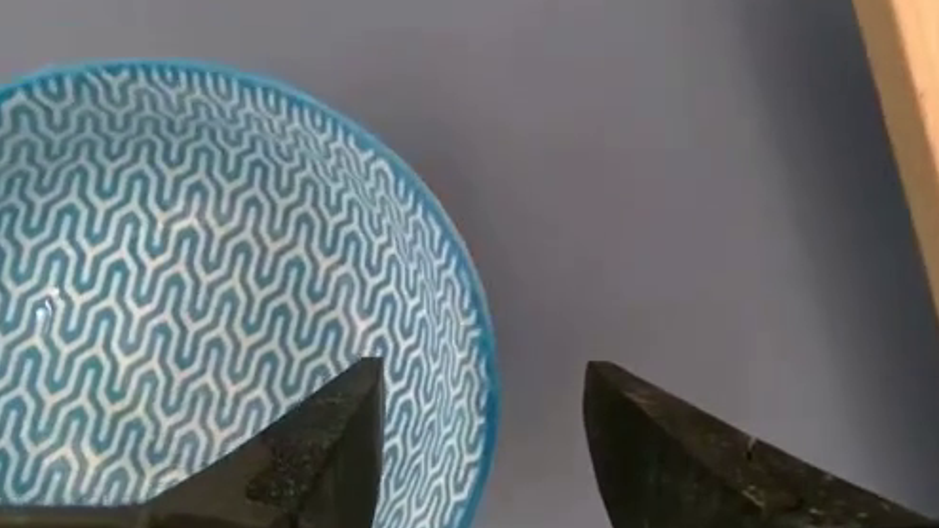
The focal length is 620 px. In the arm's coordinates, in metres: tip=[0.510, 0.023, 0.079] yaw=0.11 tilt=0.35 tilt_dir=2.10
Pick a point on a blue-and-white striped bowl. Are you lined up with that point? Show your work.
Blue-and-white striped bowl: pixel (124, 255)
Where the gripper would land: (485, 384)
Gap right in the picture ≈ -0.072 m
Gap up in the picture ≈ 0.023 m
Picture right, in the arm's axes = (cos(yaw), sin(yaw)) = (cos(0.11), sin(0.11)) = (0.994, 0.110)
Picture up, in the arm's axes = (-sin(yaw), cos(yaw)) = (-0.110, 0.994)
Move = gap right × picture right + gap up × picture up = -0.072 × (0.994, 0.110) + 0.023 × (-0.110, 0.994) = (-0.074, 0.015) m
Target = tip + move = (0.510, 0.023) + (-0.074, 0.015) = (0.436, 0.038) m
Length of the move = √((-0.074)² + 0.015²) = 0.076 m
Lined up (within 0.02 m)? 0.076 ≥ 0.02, so no
